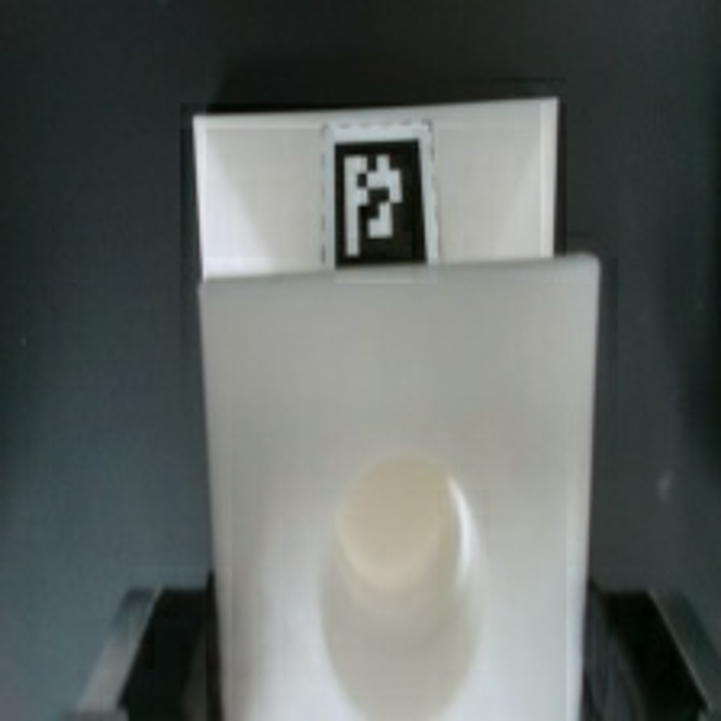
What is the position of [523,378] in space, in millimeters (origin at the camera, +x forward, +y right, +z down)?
(67, 21, 2)

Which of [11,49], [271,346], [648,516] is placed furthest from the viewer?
[648,516]

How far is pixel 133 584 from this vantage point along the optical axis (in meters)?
0.143

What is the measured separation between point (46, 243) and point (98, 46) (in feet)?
0.103

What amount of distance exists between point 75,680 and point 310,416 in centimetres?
11.9

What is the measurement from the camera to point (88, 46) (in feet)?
0.413

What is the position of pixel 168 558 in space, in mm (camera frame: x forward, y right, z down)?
(142, -55, 32)

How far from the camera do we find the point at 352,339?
6.6 centimetres

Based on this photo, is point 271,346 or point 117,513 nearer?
point 271,346

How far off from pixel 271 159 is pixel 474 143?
45mm

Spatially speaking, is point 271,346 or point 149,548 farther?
point 149,548

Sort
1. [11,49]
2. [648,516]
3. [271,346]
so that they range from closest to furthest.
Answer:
[271,346]
[11,49]
[648,516]

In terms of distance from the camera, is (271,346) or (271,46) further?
(271,46)

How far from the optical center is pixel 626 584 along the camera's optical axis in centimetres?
14.8

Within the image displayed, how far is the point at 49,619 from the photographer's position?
0.470 feet

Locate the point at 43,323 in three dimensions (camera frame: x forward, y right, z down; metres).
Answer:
(0.133, -0.084, -0.005)

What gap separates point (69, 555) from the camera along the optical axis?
14.1cm

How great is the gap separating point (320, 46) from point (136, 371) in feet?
0.223

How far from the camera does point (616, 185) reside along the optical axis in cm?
13.5

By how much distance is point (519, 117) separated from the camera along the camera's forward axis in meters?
0.127

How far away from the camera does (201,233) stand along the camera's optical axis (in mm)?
127

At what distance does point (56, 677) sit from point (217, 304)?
4.72 inches

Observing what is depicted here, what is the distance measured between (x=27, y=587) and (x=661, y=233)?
0.182 m
